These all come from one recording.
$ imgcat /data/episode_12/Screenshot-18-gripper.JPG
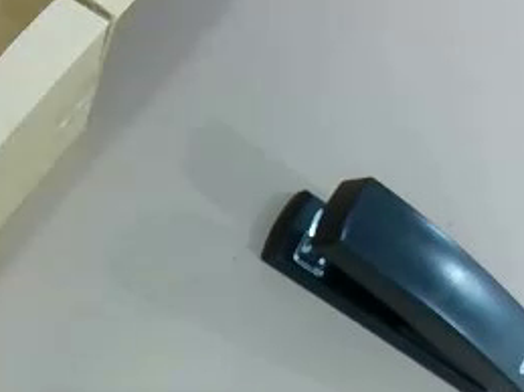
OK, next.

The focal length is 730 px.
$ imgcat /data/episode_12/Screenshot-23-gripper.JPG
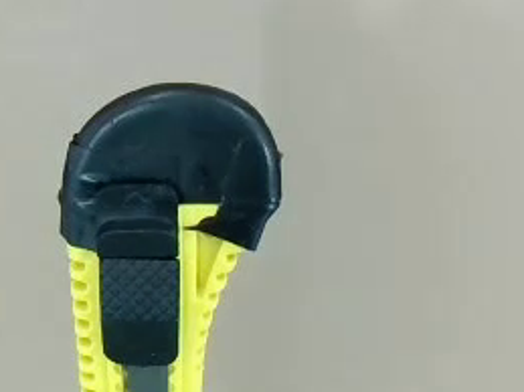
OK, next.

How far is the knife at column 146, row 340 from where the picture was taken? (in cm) around 12.0cm
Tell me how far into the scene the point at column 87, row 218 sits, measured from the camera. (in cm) around 11.7cm
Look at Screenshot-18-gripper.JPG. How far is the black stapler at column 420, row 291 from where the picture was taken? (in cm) around 24.7cm
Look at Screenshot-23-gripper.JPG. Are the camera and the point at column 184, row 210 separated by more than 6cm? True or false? true
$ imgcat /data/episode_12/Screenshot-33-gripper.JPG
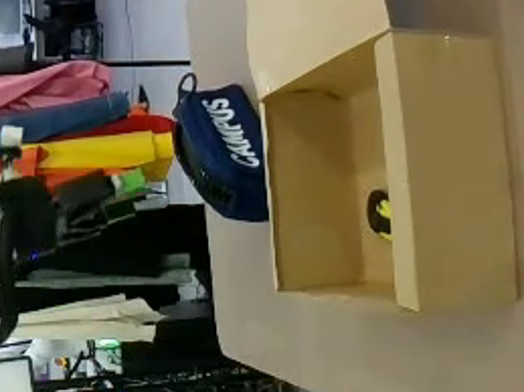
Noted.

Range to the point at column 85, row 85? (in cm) around 219.5cm
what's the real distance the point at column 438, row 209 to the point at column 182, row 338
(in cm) around 231.1cm
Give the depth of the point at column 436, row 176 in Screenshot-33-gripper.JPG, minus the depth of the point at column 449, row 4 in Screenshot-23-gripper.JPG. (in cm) 15.9cm
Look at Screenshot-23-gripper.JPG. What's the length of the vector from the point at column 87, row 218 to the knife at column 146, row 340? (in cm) around 2.3cm
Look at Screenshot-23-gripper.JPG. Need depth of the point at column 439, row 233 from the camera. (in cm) around 33.8cm
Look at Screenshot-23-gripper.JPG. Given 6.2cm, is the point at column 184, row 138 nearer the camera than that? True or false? false
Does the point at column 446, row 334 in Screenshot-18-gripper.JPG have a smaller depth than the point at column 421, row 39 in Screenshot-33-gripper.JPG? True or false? true
